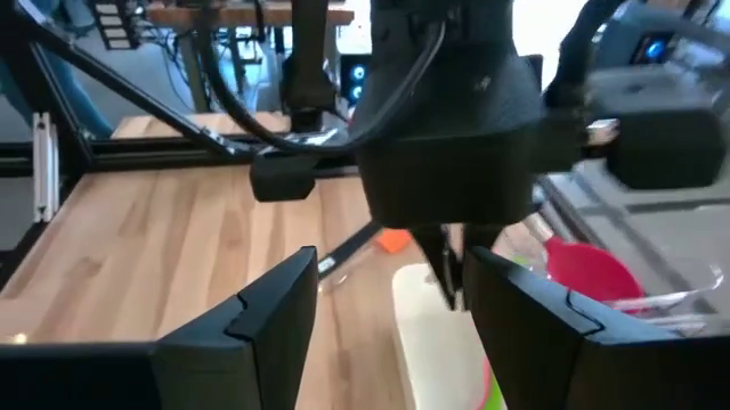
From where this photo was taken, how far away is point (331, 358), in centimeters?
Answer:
The z-distance from the camera to point (331, 358) is 37.6 centimeters.
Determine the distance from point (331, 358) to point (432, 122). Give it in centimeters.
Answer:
Measured in 3D, the distance from point (331, 358) to point (432, 122) is 33.8 centimeters.
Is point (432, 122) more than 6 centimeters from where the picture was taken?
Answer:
yes
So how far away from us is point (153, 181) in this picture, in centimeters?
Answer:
Point (153, 181) has a depth from the camera of 58.3 centimeters.
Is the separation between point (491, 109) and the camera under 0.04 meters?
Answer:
no
